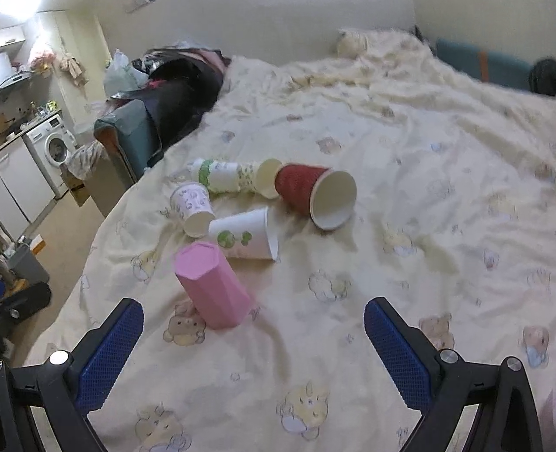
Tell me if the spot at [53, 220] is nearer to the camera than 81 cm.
No
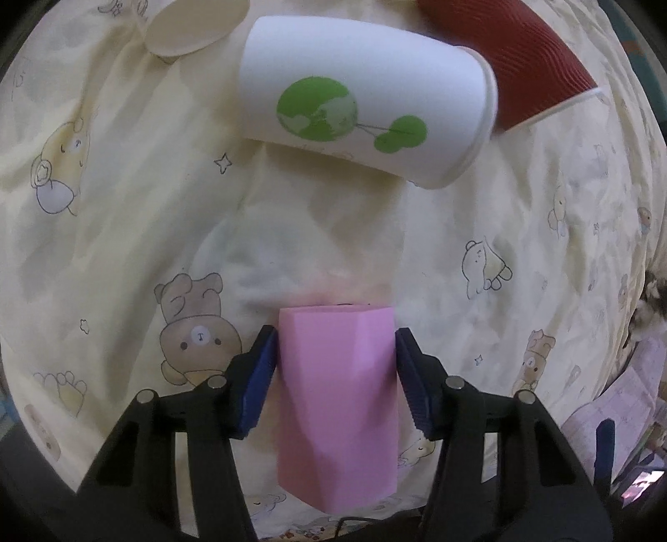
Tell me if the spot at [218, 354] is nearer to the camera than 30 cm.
Yes
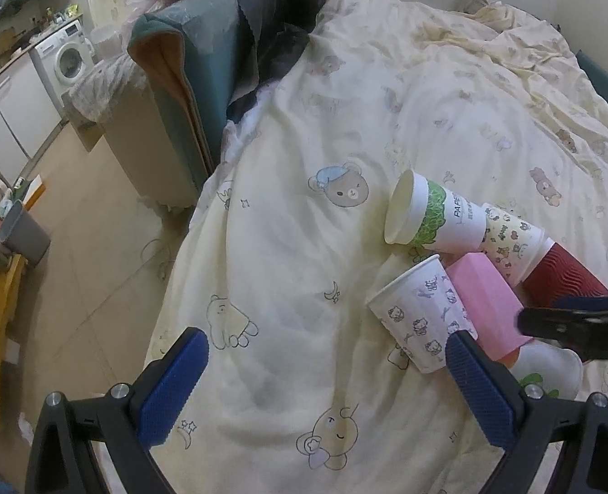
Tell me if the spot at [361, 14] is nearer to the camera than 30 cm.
No
